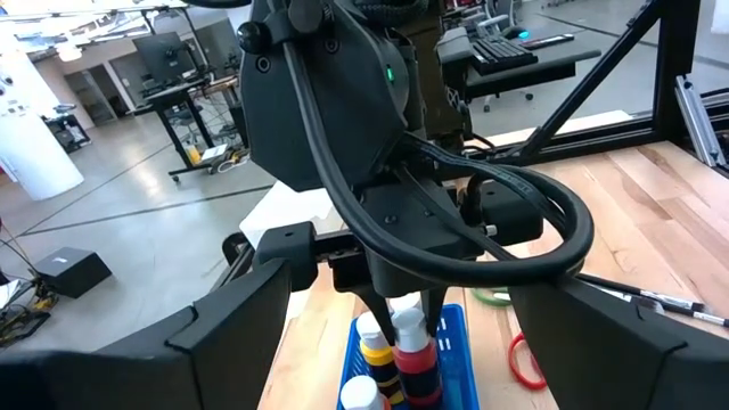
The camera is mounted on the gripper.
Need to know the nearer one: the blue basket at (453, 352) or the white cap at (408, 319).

the white cap

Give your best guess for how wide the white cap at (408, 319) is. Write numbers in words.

two centimetres

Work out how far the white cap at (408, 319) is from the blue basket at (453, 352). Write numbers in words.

eleven centimetres

